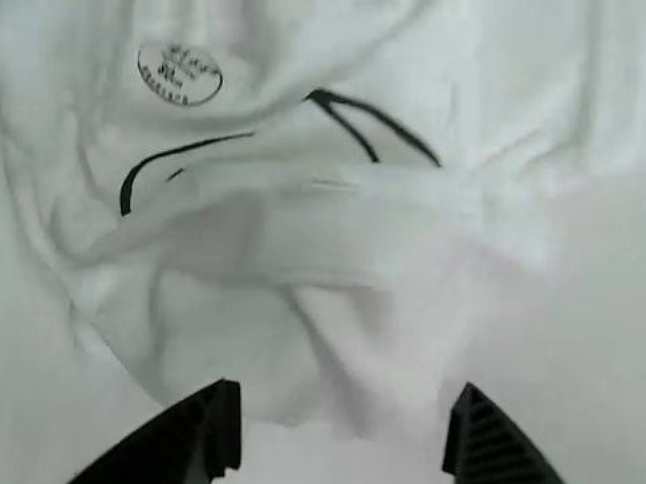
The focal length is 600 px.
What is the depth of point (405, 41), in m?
0.168
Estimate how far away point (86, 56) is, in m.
0.200
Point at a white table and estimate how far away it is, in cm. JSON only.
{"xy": [586, 395], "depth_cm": 16.9}
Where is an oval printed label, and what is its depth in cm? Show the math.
Pixel: (178, 72)
Edges: (137, 68), (221, 83)
Size in pixels = √((221 - 137)² + (83 - 68)²) = 85 px
Physical size ≈ 2.8 cm
Distance = focal length · physical size / size in pixels = 600 · 2.8 / 85 = 19.8 cm
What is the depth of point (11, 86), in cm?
20.8
